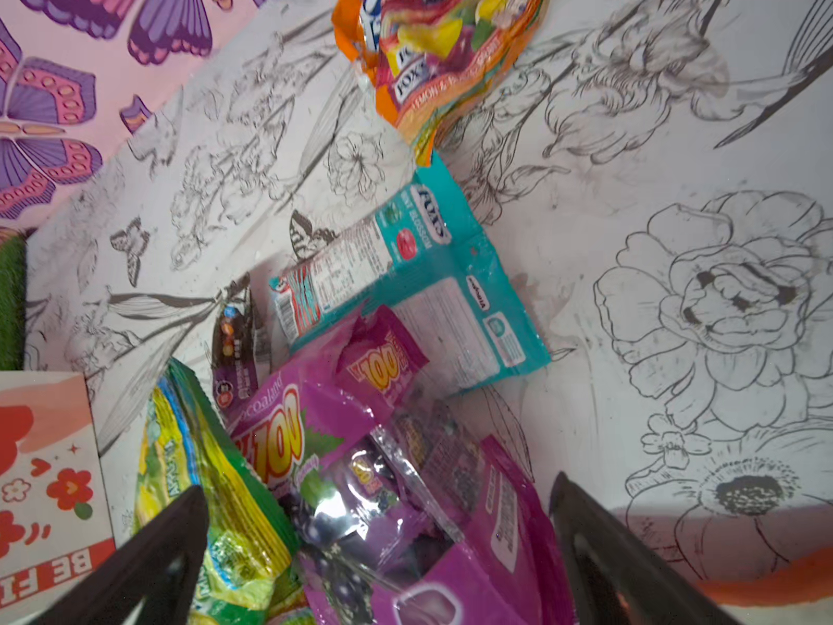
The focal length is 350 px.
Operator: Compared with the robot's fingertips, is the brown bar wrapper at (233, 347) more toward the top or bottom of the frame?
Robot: top
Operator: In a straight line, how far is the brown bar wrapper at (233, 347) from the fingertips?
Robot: 8.5in
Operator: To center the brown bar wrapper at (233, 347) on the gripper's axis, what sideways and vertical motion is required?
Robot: left by 4.6in, down by 2.5in
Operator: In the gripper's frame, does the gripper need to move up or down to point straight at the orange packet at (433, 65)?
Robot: up
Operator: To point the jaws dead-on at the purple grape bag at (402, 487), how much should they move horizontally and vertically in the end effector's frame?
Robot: right by 0.3in, down by 1.3in
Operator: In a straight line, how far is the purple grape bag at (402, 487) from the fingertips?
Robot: 1.9in
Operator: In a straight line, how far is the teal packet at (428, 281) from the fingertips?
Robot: 5.1in
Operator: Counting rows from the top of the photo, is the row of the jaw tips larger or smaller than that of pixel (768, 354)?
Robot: larger
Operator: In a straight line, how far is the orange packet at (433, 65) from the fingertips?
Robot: 8.7in
